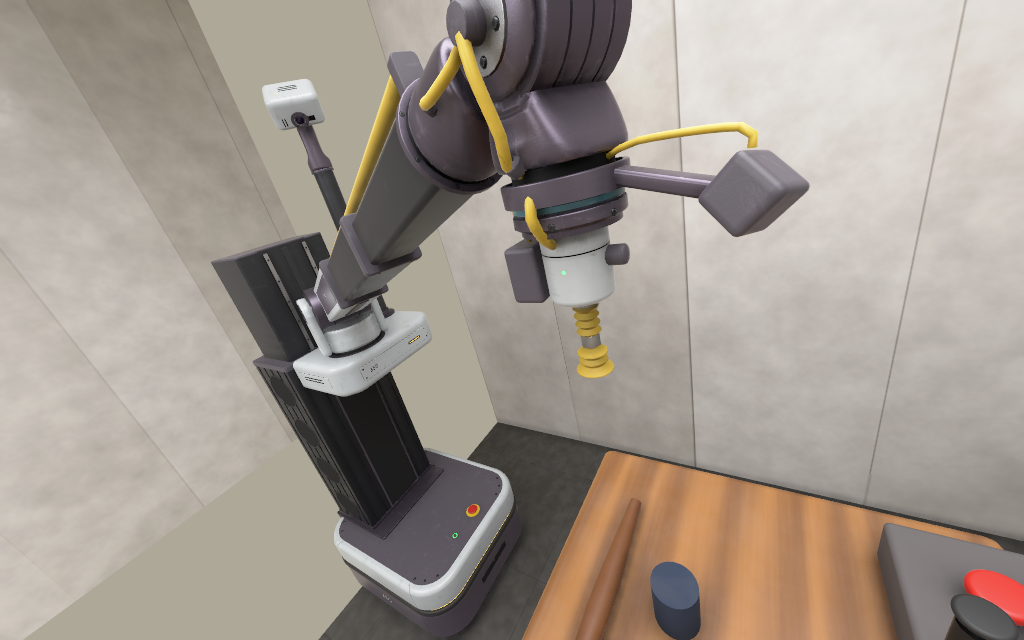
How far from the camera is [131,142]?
1715 mm

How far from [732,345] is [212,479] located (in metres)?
2.605

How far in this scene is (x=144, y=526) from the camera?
1790 millimetres

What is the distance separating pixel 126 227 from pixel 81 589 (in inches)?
63.85

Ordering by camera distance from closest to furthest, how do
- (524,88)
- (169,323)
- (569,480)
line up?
(524,88) < (569,480) < (169,323)

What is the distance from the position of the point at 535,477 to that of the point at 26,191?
2.383 meters

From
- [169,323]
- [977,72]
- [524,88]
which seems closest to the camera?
[524,88]

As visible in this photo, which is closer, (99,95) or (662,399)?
(662,399)

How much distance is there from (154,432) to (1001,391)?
312.5cm

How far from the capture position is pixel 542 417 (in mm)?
1848

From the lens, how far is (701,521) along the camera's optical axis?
0.443 m

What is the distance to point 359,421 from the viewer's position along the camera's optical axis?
121.3 centimetres

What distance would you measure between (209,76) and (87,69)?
470 mm

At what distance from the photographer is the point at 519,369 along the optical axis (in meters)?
1.776

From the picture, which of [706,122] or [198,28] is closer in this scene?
[706,122]

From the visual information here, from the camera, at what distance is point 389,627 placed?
48.06 inches

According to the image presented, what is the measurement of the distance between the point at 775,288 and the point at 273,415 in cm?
260.5

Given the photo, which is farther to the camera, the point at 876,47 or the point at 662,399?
the point at 662,399

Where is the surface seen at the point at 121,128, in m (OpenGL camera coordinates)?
(-1.784, 0.875, -1.687)

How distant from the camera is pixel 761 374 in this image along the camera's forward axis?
1.202 m

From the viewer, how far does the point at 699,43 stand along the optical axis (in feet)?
3.003

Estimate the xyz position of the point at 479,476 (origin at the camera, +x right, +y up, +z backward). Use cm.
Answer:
(-12.2, -58.9, -139.1)

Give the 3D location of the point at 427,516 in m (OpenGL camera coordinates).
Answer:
(-0.293, -0.681, -1.280)
